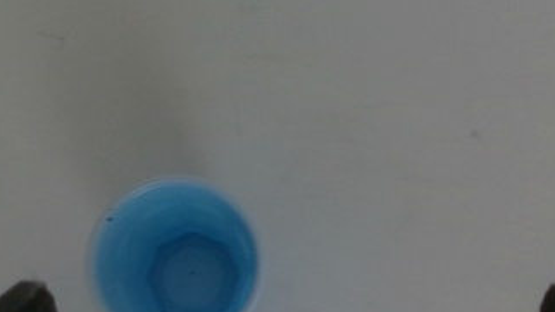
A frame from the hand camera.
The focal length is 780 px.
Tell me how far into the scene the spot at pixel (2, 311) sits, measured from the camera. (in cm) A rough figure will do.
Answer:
Looks like 10 cm.
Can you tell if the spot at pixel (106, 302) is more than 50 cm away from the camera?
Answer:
No
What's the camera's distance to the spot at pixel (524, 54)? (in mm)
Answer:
I'd estimate 435 mm.
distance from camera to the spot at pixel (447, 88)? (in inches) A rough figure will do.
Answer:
I'd estimate 17 in.
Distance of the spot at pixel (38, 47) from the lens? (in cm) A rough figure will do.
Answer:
Maybe 41 cm.
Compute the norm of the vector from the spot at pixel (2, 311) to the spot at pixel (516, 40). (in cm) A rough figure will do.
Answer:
Just about 38 cm.
